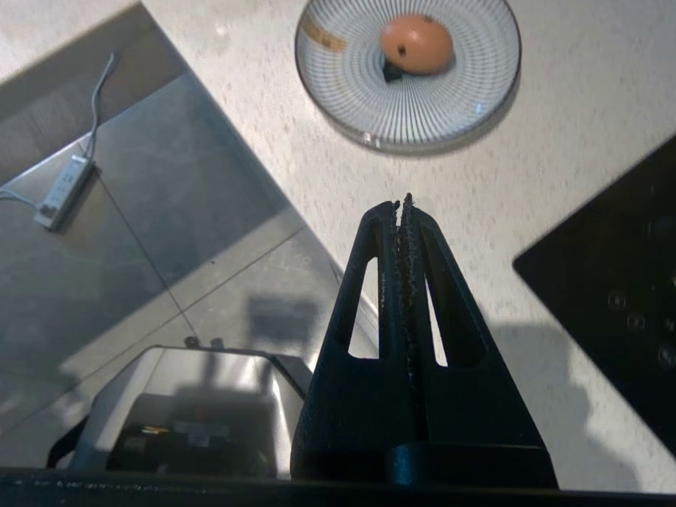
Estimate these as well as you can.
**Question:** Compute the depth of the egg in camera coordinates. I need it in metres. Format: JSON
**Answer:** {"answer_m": 0.356}

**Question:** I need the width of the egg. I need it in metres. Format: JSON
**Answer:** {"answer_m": 0.055}

